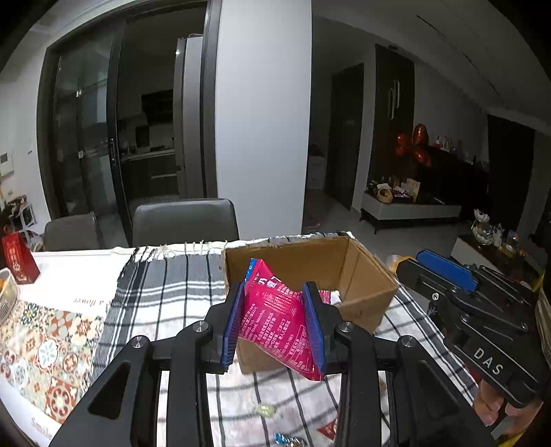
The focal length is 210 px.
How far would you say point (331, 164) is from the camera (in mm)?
3197

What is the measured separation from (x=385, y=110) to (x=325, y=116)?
135.3 centimetres

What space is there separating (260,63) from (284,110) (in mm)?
352

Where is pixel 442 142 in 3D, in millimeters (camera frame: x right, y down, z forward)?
(2413, -1302, 2089)

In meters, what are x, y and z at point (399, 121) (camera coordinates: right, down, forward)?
(1.520, -1.343, 1.938)

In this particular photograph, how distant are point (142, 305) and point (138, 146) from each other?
11.726 feet

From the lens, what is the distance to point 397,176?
89.01 inches

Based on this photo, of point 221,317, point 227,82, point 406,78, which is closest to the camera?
point 221,317

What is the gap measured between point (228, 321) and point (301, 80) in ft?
4.578

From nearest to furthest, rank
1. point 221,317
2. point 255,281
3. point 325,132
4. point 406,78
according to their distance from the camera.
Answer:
point 221,317 → point 255,281 → point 406,78 → point 325,132

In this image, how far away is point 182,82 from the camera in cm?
109.2

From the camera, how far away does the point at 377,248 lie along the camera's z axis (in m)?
1.925

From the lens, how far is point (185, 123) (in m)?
1.218

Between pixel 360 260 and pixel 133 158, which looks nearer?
pixel 360 260

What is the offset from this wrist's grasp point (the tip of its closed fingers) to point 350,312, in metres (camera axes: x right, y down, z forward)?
(0.098, 0.064, 0.110)

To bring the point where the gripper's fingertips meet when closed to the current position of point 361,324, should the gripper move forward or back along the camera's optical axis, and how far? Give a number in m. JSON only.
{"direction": "forward", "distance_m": 0.138}

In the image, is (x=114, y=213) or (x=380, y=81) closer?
(x=114, y=213)

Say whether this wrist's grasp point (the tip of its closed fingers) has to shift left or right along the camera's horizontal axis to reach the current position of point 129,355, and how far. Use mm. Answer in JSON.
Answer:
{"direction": "left", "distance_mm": 52}

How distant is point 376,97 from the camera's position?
181.6cm

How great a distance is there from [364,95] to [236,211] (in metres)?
2.167

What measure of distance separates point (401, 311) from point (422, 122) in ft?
9.358

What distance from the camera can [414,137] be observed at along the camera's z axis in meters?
2.040

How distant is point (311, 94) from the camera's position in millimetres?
1106

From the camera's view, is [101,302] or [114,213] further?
[114,213]

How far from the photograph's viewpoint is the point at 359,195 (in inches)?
99.04

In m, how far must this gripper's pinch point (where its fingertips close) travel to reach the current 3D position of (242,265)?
0.214

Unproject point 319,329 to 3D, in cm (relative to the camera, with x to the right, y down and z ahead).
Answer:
(1.9, 3.8, 7.7)
